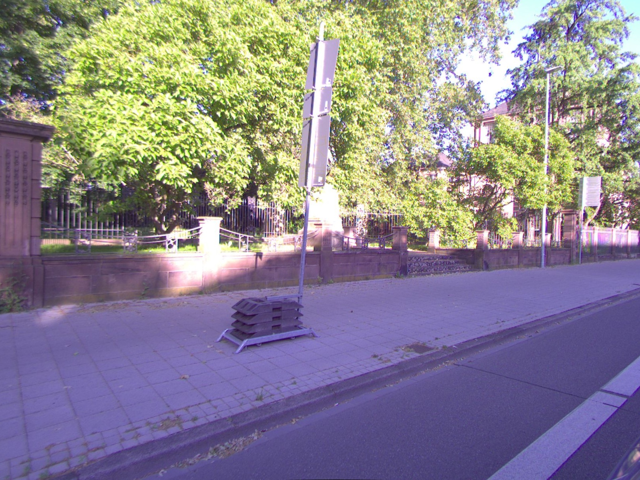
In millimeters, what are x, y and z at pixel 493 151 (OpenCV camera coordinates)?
(7899, -3864, 17663)

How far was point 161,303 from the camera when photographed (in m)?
6.82

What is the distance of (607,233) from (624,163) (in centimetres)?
481

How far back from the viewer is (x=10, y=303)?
19.7ft

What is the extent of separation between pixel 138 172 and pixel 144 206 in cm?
580

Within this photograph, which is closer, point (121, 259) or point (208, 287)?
point (121, 259)

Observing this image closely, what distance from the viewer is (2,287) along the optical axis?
234 inches

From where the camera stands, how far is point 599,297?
9.18 meters

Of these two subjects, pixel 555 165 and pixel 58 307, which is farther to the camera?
pixel 555 165

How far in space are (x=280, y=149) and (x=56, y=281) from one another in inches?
177

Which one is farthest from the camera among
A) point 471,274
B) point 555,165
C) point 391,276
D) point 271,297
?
point 555,165

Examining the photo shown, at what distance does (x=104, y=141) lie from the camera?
5.80 metres

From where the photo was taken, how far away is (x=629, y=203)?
1429 inches

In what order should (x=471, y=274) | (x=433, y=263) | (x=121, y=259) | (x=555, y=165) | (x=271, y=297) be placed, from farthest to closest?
(x=555, y=165)
(x=433, y=263)
(x=471, y=274)
(x=271, y=297)
(x=121, y=259)

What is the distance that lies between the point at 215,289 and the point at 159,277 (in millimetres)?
1101

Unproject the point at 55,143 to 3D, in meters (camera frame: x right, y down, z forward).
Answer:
(-3.90, -1.38, 6.02)

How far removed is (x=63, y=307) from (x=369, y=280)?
6762 mm

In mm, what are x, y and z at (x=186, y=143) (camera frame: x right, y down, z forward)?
(-2027, -1428, 6136)

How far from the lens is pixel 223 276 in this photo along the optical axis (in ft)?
27.1

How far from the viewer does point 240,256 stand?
8.46 metres

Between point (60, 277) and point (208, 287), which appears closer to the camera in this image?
point (60, 277)

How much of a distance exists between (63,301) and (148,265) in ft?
4.47

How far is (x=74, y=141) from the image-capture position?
6129mm
